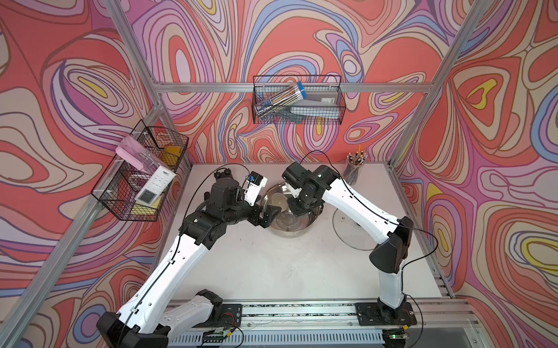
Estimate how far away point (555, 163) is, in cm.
52.0
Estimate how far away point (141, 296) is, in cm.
39.7
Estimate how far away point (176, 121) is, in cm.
103.7
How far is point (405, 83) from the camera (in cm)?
92.1
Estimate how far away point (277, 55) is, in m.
0.84
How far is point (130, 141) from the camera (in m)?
0.72
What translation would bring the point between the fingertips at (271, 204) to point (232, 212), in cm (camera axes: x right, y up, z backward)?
-9.6, -0.7, 13.7
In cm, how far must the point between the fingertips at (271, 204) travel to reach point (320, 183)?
21.8
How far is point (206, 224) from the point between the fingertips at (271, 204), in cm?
26.1
